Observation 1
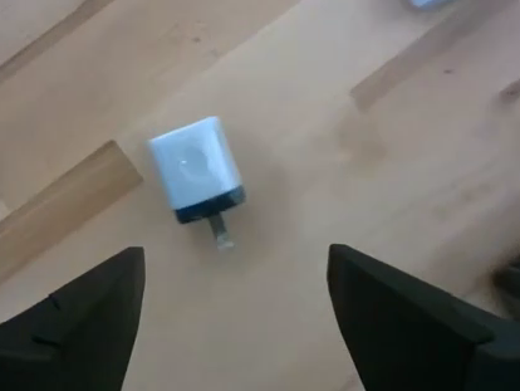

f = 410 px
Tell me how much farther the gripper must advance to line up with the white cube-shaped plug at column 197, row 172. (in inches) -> It's 1.7 in.
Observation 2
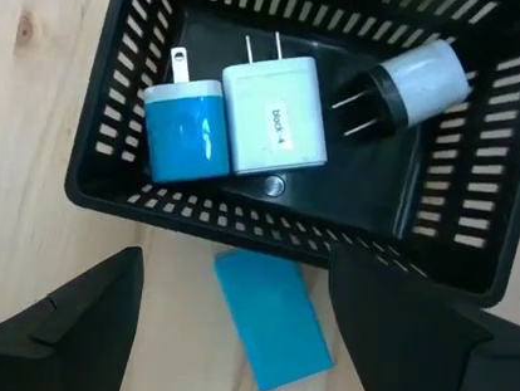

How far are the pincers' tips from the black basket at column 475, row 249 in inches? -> 3.8 in away.
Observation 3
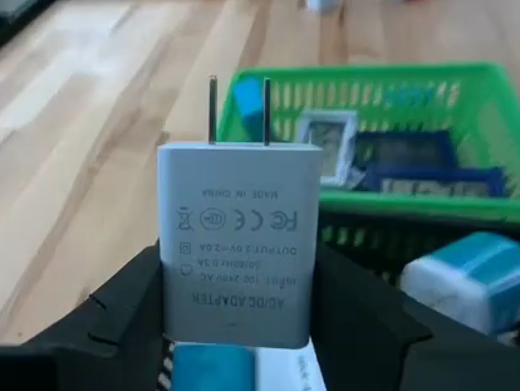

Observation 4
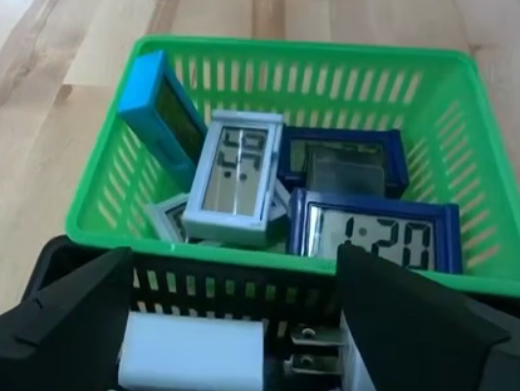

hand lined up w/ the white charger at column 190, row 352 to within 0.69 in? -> no
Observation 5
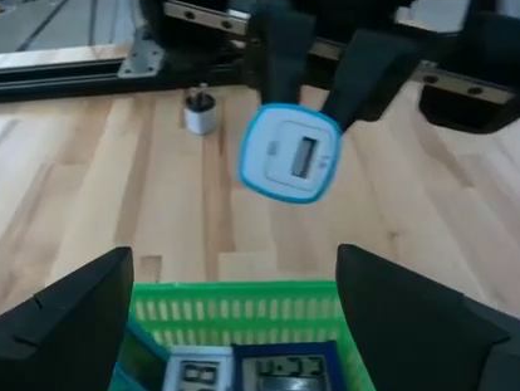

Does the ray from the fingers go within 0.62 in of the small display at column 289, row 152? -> no
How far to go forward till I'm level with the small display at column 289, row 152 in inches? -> The small display at column 289, row 152 is 0.9 in ahead.
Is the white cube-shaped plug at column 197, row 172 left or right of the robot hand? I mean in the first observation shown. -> Left.
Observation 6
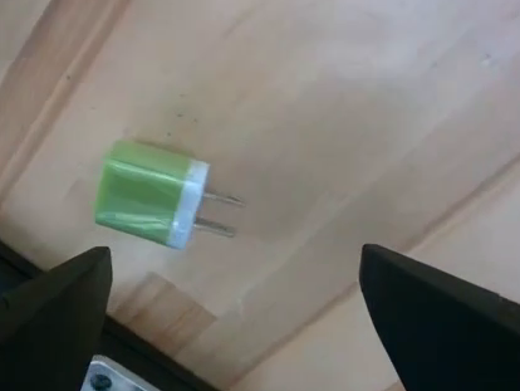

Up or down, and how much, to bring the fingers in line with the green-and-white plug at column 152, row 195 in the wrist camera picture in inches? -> It's 0.3 in up.
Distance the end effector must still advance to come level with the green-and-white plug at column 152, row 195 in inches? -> 1.1 in forward.
